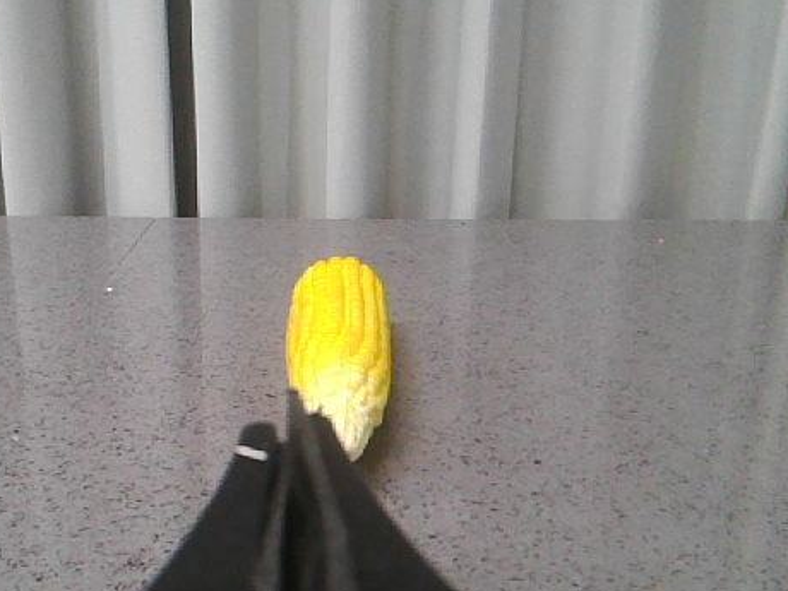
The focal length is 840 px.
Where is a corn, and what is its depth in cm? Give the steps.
Pixel: (340, 324)
Opposite edges: (289, 361), (391, 356)
Size in pixels = √((391 - 289)² + (361 - 356)²) = 102 px
Physical size ≈ 4.6 cm
Distance = focal length × physical size / size in pixels = 840 × 4.6 / 102 = 37.9 cm
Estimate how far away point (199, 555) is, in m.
0.08
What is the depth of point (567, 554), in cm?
29.2
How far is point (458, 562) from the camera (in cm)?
28.7
